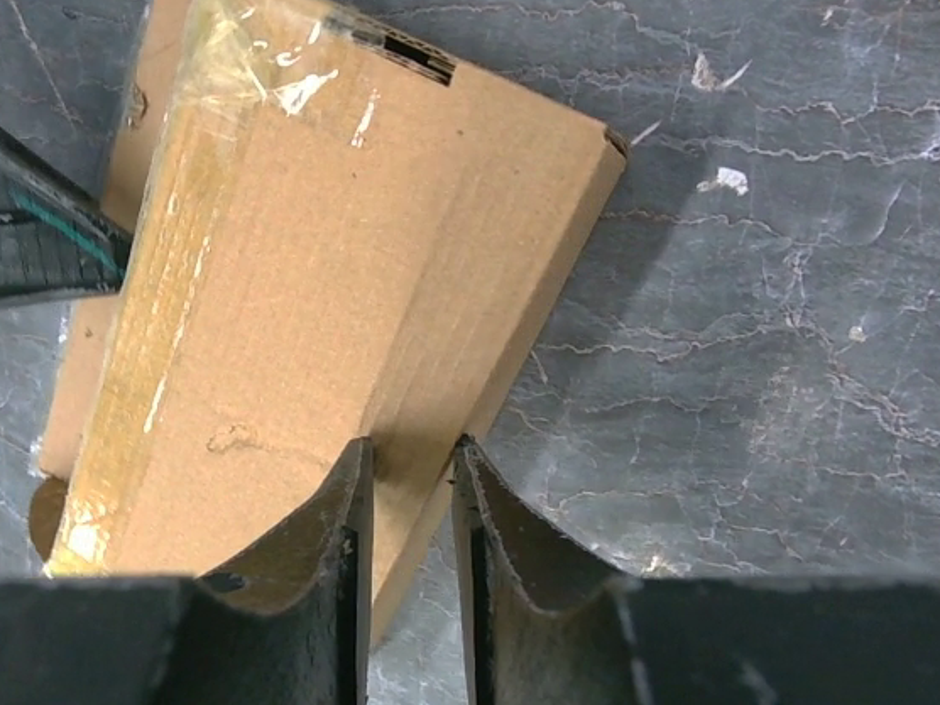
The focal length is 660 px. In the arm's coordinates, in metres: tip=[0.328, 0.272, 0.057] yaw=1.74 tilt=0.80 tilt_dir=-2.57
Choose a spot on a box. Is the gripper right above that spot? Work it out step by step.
Box: pixel (369, 213)
Where the gripper would land: (415, 455)
Error right in the picture ≈ -0.006 m
Error up in the picture ≈ 0.053 m
Picture right, in the arm's axes = (cos(yaw), sin(yaw)) = (cos(1.74), sin(1.74)) = (-0.168, 0.986)
Picture up, in the arm's axes = (-sin(yaw), cos(yaw)) = (-0.986, -0.168)
Move = error right × picture right + error up × picture up = -0.006 × (-0.168, 0.986) + 0.053 × (-0.986, -0.168) = (-0.051, -0.015) m
New position = tip + move = (0.328, 0.272) + (-0.051, -0.015) = (0.277, 0.257) m
Length of the move = √((-0.051)² + (-0.015)²) = 0.053 m
Lined up (within 0.02 m)? 0.053 ≥ 0.02, so no
